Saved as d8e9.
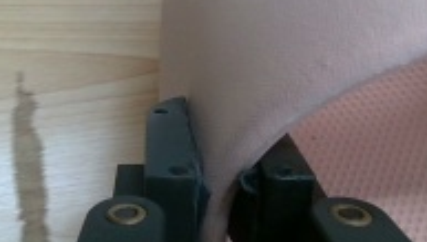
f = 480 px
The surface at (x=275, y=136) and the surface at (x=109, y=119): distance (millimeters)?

They're about 91 millimetres apart.

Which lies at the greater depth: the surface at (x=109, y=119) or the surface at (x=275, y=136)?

The surface at (x=109, y=119) is farther.

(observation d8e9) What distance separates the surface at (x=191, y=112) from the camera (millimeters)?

It's 98 millimetres away.

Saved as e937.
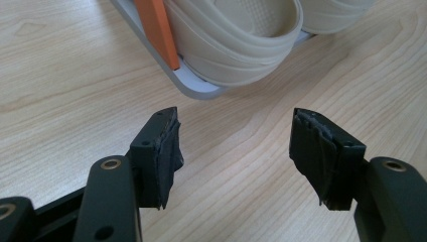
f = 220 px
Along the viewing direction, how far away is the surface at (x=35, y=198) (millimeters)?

Close to 126 millimetres.

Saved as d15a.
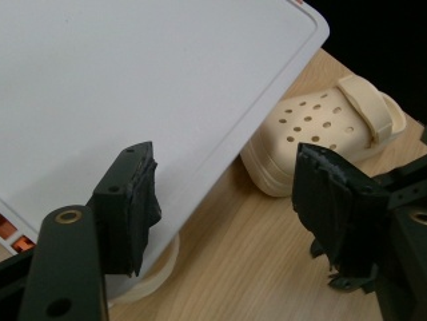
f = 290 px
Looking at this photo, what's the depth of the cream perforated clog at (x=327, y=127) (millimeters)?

318 millimetres from the camera.

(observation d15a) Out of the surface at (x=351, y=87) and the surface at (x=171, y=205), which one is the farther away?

The surface at (x=351, y=87) is more distant.

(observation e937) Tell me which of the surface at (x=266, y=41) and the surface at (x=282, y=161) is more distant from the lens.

The surface at (x=282, y=161) is more distant.

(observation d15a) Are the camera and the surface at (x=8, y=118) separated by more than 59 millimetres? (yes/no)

yes

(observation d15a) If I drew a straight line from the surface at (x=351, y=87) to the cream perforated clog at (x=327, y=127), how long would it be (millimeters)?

~51 millimetres

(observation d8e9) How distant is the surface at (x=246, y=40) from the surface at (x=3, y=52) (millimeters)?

It comes to 103 millimetres.

